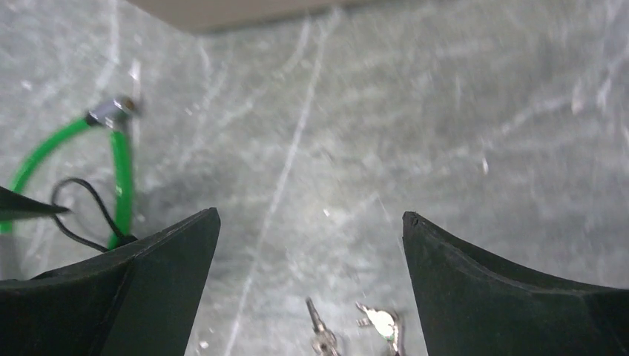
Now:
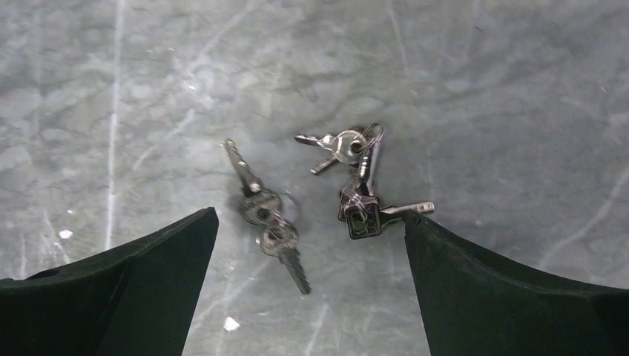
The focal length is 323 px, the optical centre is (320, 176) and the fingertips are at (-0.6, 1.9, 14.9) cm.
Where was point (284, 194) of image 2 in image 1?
[338, 335]
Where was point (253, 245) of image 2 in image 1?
out of view
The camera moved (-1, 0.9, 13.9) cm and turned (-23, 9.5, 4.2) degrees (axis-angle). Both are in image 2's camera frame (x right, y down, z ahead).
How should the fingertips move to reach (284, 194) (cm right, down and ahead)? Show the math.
Same point in image 1: (338, 335)
Lens distortion: small
With the camera's turn undone = (338, 335) rotated by (23, -9.5, -4.2) degrees = (291, 195)
Parallax in x = 291 - 284 = 7 px, too small to triangulate
Estimated depth: about 15.7 cm
Right of the camera = (x - centre x) * depth / focal length = (284 - 320) * 15.7 / 323 = -1.7 cm
Down from the camera = (y - centre y) * depth / focal length = (194 - 176) * 15.7 / 323 = 0.9 cm
From the fingertips = (right, down, depth) - fingertips = (-1.7, 0.9, 15.7) - (-0.6, 1.9, 14.9) = (-1.1, -1.0, 0.8) cm
If I closed now, would that point be between the fingertips? maybe
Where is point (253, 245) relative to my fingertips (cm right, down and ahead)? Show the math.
Same point in image 1: out of view, so can't triangulate
Estimated depth: about 16.7 cm
Right of the camera = (x - centre x) * depth / focal length = (253 - 320) * 16.7 / 323 = -3.5 cm
Down from the camera = (y - centre y) * depth / focal length = (245 - 176) * 16.7 / 323 = 3.6 cm
From the fingertips = (right, down, depth) - fingertips = (-3.5, 3.6, 16.7) - (-0.6, 1.9, 14.9) = (-2.9, 1.7, 1.8) cm
If I closed now, would that point be between the fingertips? no
